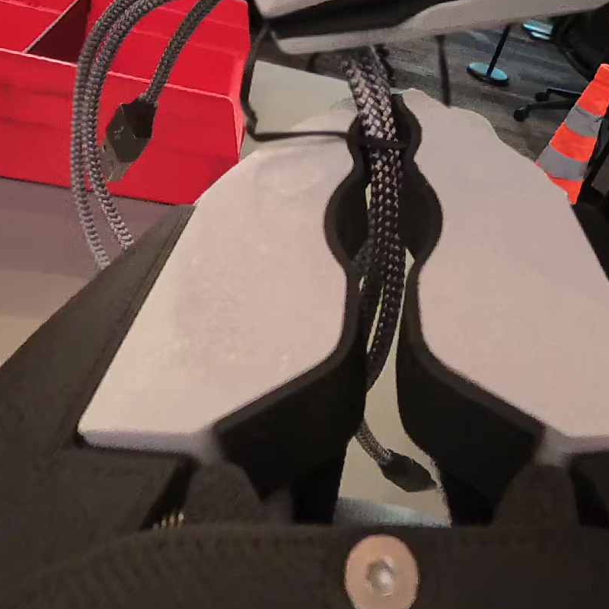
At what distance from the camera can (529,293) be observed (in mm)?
78

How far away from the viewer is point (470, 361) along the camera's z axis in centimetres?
7.2

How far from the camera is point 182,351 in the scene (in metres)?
0.078

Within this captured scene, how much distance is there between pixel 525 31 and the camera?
3928 mm

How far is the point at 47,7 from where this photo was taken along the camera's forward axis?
0.536 m

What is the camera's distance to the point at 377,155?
111 mm
